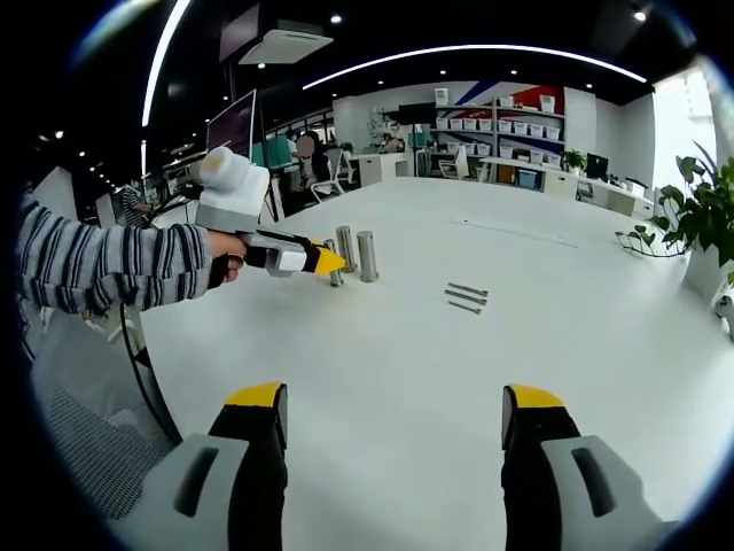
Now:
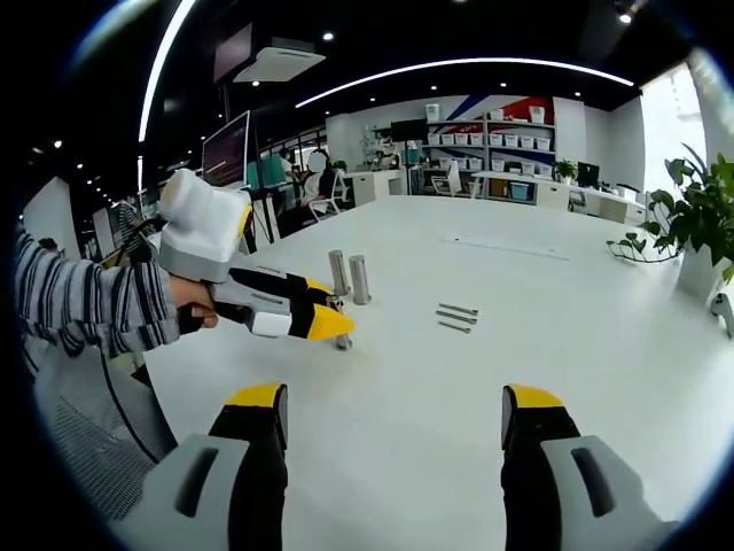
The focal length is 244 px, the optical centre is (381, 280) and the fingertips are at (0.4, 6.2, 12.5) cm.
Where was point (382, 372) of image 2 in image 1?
[388, 351]
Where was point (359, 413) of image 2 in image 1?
[363, 394]
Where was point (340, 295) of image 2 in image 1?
[345, 273]
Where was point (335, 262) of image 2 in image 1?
[342, 238]
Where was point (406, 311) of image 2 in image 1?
[414, 290]
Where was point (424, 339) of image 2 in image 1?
[432, 318]
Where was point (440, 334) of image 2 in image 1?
[448, 314]
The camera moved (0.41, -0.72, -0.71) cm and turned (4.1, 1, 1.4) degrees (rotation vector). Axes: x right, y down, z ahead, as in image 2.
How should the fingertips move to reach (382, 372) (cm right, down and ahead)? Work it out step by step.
Match in image 1: (388, 351)
Lens distortion: small
Corrected for the turn = (388, 351) rotated by (-4.1, -1, -1.4) degrees = (386, 370)
Disparity in x = 386 - 382 = 4 px, too small to triangulate
Depth ≈ 22.1 cm
Right of the camera ≈ 0.1 cm
Down from the camera ≈ 8.7 cm
Offset = (right, down, depth) - fingertips = (0.1, 8.7, 22.1) - (0.4, 6.2, 12.5) = (-0.3, 2.5, 9.6) cm
If I closed now, would that point be between the fingertips? no
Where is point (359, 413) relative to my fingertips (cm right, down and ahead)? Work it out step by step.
Match in image 1: (363, 394)
Lens distortion: too large to triangulate
Depth ≈ 18.0 cm
Right of the camera ≈ -1.8 cm
Down from the camera ≈ 11.0 cm
Offset = (right, down, depth) - fingertips = (-1.8, 11.0, 18.0) - (0.4, 6.2, 12.5) = (-2.2, 4.8, 5.5) cm
If I closed now, would that point be between the fingertips? no
